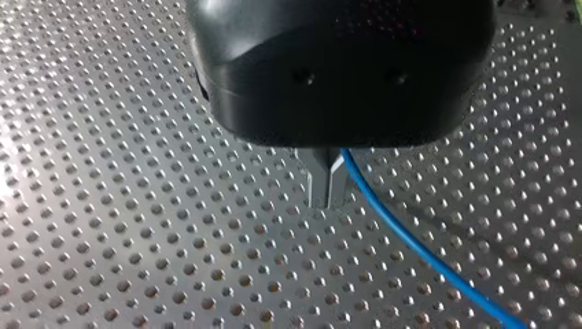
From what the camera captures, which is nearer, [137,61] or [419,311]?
[419,311]

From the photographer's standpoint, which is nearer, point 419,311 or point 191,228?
point 419,311

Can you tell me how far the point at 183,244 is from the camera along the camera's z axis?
11.90 inches

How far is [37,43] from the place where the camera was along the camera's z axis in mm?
407

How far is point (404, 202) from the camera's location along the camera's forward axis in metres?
0.320

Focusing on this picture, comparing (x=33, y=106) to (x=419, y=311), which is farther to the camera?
(x=33, y=106)

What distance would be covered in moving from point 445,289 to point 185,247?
0.603 feet

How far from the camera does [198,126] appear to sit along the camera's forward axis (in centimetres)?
35.7

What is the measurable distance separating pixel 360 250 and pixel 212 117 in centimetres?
17.0

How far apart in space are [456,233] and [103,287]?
0.828 ft

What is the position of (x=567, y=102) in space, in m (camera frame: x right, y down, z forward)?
(0.241, -0.067, 0.370)

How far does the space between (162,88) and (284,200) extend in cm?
16.2

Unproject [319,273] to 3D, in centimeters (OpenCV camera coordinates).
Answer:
(1.6, 6.7, 29.1)

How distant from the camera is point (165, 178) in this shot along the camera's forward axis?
33.0 centimetres

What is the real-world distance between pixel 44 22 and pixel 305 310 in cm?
38.7

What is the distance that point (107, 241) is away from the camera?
303 millimetres

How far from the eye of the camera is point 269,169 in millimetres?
334

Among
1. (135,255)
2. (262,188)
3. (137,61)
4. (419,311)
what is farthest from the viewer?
(137,61)

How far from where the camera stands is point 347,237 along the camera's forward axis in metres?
0.305

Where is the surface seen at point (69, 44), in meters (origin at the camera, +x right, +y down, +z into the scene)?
(-0.220, -0.130, 0.407)

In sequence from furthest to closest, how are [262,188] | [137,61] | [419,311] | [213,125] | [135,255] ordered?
1. [137,61]
2. [213,125]
3. [262,188]
4. [135,255]
5. [419,311]

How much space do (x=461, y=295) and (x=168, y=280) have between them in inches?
7.94

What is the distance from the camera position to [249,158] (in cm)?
34.0
